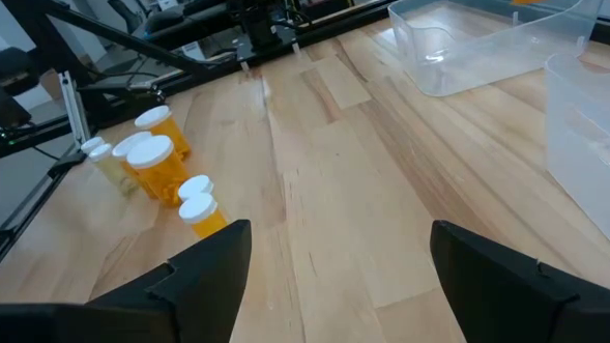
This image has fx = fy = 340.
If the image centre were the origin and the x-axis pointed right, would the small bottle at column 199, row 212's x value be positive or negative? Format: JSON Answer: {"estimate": "negative"}
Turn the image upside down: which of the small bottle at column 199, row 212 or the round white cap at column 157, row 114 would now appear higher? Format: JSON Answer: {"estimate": "the small bottle"}
